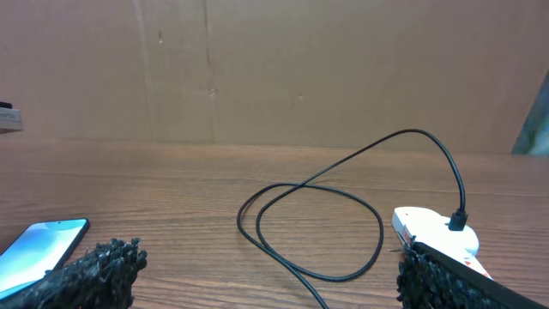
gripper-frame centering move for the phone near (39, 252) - Left: 11in and down: 7in.
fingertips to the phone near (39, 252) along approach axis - 7in.
